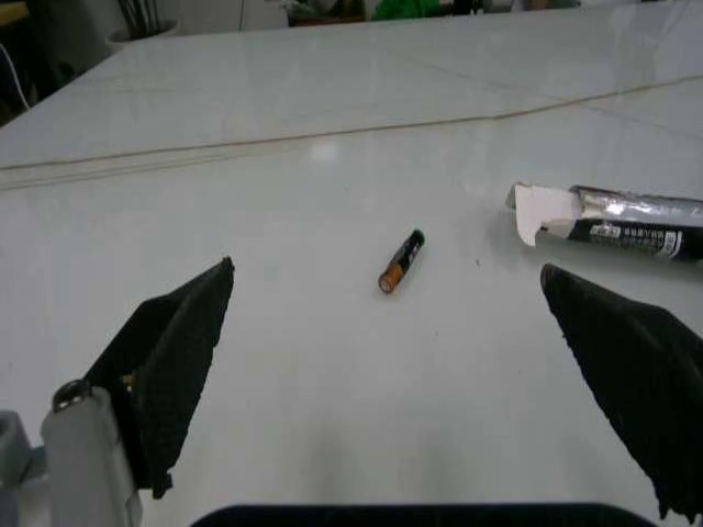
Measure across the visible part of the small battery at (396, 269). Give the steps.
True size ≈ 3.8 cm
Edge pixels: (382, 290), (421, 232)
Size in pixels = √((421 − 382)² + (290 − 232)²) = 70 px
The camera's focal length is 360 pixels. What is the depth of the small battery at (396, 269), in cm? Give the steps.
Depth = focal length × true size / size in pixels = 360 × 3.8 / 70 = 19.5 cm
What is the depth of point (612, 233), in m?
0.188
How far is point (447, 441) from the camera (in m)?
0.144
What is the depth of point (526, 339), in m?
0.170
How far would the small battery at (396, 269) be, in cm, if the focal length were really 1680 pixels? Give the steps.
Depth = focal length × true size / size in pixels = 1680 × 3.8 / 70 = 91.2 cm
